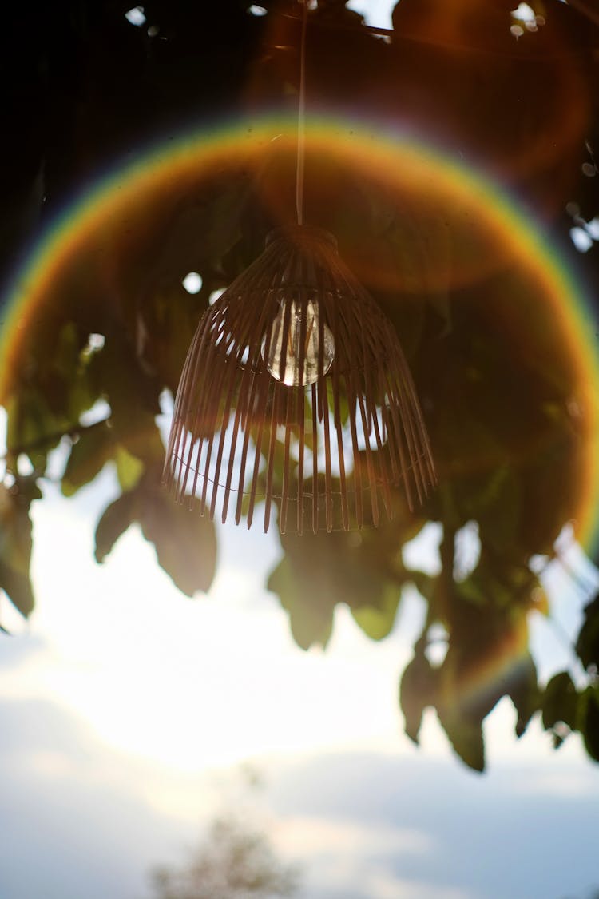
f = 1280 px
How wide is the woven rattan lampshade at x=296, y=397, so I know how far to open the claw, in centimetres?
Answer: 28.4 centimetres
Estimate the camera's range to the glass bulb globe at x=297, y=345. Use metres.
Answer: 1.154 metres
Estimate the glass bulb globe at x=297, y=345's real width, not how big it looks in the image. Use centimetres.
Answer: 6.6 centimetres
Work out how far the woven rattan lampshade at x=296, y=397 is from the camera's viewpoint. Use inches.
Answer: 49.4 inches
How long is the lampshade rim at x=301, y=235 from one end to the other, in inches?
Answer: 2.5 inches
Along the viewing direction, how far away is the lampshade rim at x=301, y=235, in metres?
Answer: 1.194 metres
